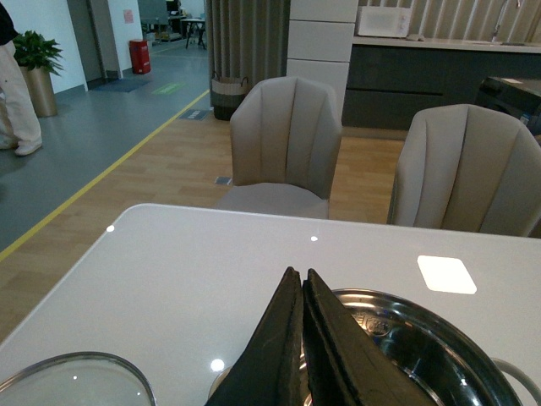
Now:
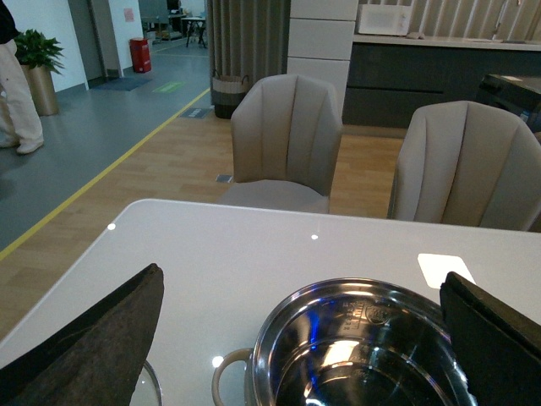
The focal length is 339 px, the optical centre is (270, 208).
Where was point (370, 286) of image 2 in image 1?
[371, 297]
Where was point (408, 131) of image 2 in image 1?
[408, 134]
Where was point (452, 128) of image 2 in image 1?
[453, 131]
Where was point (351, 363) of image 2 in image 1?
hidden
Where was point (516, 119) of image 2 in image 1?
[517, 123]
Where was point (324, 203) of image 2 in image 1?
[323, 207]
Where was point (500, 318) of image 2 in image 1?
on the gripper
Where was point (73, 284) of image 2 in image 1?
[68, 292]
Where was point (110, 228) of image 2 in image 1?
[109, 231]
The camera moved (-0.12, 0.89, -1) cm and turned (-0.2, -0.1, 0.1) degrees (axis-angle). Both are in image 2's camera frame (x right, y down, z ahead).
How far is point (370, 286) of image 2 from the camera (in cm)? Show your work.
Same point in image 1: (371, 297)
Lens distortion: small
With the camera's turn undone = (371, 297) rotated by (0.2, 0.1, -0.1) degrees = (372, 296)
Disparity in y = 296 - 286 = 10 px
Pixels from centre = 296 - 208 = 88 px
Depth = (focal length × move down - pixels from centre × move ahead) / disparity = (339 × 0.89 - 88 × (-1)) / 10 = (301.71 - (-88)) / 10 = 389.71 / 10 = 39.0 cm
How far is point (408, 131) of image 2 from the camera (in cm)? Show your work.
Same point in image 1: (408, 134)
Lens distortion: small
With the camera's turn undone = (408, 134) rotated by (0.2, 0.1, -0.1) degrees = (409, 132)
Disparity in x = 409 - 408 = 1 px, too small to triangulate
Depth ≈ 112.5 cm
